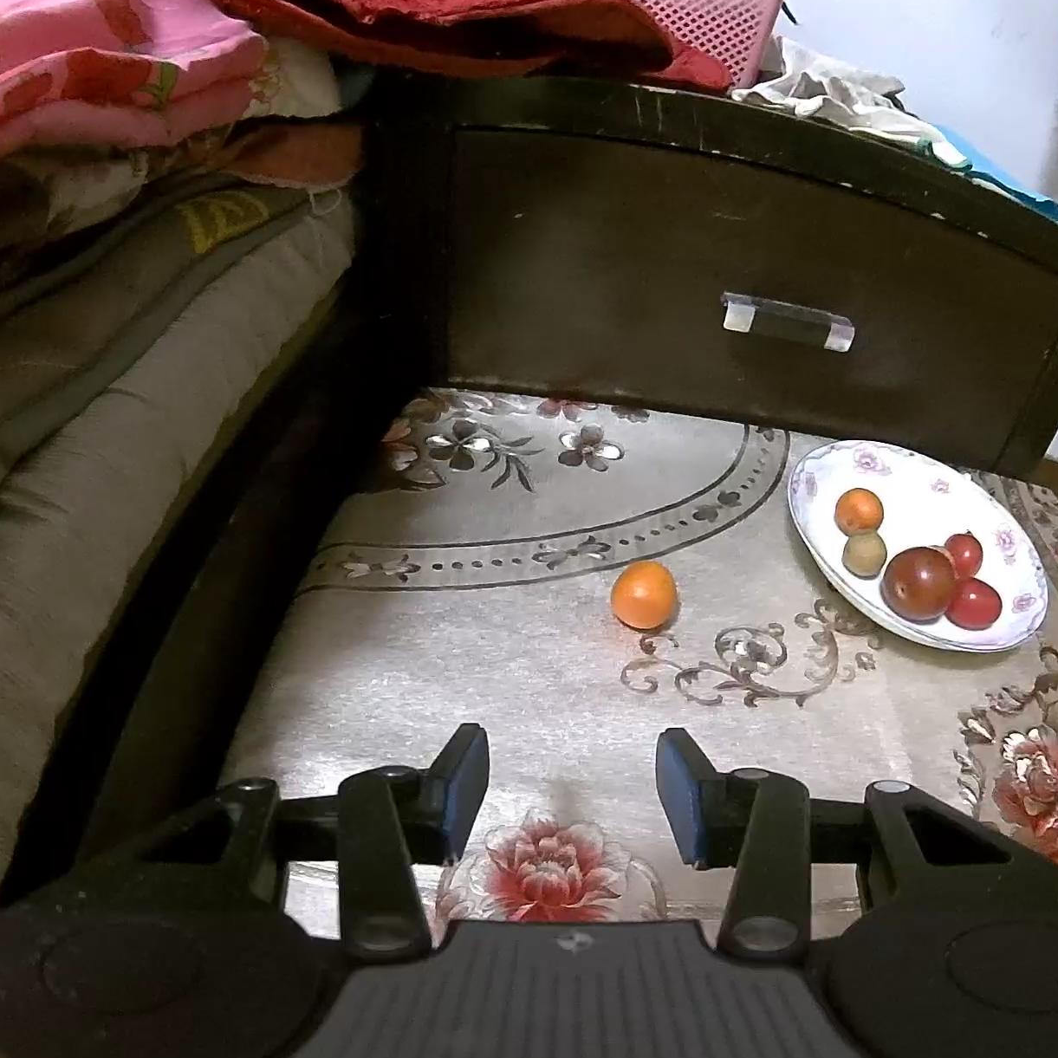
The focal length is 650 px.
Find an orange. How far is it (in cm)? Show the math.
Pixel: (642, 593)
Edge pixels: (644, 561), (644, 630)
Apparent span = 630 - 561 = 69 px
Real span ~ 3.2 cm
Distance = focal length * real span / apparent span = 650 * 3.2 / 69 = 30.1 cm
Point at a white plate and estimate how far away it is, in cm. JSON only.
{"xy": [931, 500], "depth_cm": 39.5}
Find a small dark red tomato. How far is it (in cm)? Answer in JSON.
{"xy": [974, 605], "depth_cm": 31.4}
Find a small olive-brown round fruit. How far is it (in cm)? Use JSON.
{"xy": [863, 554], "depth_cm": 33.5}
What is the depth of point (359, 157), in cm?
31.1
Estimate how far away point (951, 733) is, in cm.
28.6
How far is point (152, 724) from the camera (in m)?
0.19
